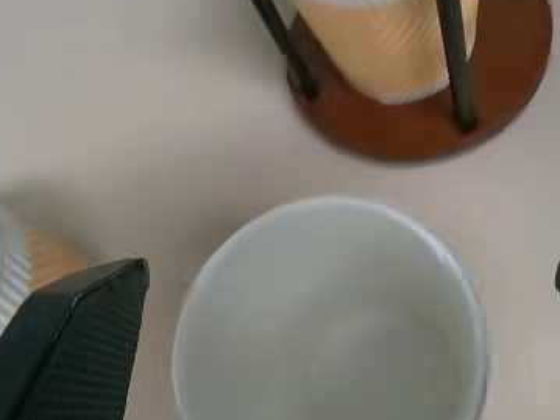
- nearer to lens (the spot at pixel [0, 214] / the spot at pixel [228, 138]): The spot at pixel [0, 214]
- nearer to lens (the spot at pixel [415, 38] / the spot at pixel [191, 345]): The spot at pixel [191, 345]
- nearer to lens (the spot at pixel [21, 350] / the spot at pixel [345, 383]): The spot at pixel [21, 350]
